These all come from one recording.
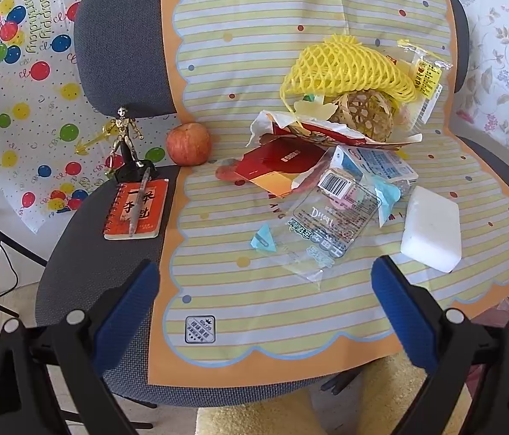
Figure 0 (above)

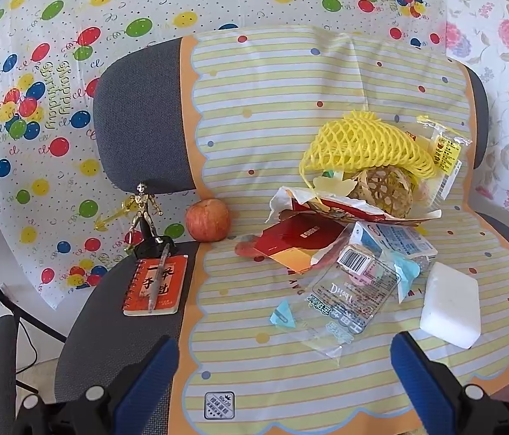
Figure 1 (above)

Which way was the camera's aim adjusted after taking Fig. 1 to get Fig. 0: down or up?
down
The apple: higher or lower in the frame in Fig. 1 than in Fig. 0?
lower
